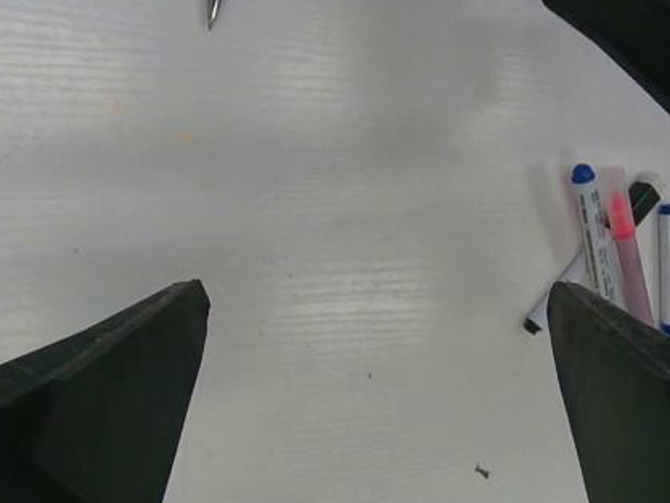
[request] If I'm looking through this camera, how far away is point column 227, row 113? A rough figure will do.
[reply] approx. 26 cm
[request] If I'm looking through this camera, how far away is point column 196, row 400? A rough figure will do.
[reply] approx. 29 cm
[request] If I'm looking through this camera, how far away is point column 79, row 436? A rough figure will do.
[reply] approx. 10 cm
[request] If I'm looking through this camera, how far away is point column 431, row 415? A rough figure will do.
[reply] approx. 32 cm
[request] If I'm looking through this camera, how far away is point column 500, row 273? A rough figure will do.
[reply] approx. 32 cm
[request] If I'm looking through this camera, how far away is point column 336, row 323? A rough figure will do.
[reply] approx. 30 cm
